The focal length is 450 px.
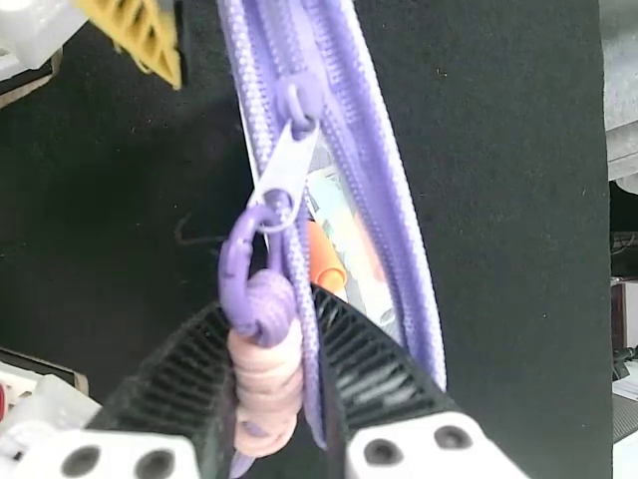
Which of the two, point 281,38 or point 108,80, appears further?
point 108,80

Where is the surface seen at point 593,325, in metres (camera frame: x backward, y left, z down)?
(-0.453, -0.280, 0.090)

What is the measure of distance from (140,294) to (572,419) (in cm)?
42.0

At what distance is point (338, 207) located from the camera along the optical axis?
0.300 metres

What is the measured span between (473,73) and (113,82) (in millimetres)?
281

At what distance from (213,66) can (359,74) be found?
204 millimetres

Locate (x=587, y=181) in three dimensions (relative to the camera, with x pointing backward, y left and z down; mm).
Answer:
(-448, -271, -54)

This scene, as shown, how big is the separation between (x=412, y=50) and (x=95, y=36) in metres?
0.223

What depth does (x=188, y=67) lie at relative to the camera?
271 mm

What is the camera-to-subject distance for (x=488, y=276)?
0.387m

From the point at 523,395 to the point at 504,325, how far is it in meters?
0.069

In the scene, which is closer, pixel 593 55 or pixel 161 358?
pixel 161 358

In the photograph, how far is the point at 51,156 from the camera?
239 millimetres

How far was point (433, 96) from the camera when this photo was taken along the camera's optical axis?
0.359 metres

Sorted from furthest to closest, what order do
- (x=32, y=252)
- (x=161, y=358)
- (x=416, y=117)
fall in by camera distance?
1. (x=416, y=117)
2. (x=32, y=252)
3. (x=161, y=358)

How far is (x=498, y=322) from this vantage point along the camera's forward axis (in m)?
0.392

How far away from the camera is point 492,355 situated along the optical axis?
389 millimetres

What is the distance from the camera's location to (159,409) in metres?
0.085

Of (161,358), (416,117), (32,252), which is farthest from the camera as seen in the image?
(416,117)

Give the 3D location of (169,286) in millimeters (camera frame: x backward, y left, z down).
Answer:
(-265, 84, 30)

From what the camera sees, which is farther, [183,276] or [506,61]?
[506,61]

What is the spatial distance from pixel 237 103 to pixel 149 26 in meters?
0.187

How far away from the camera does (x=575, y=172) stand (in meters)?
0.440
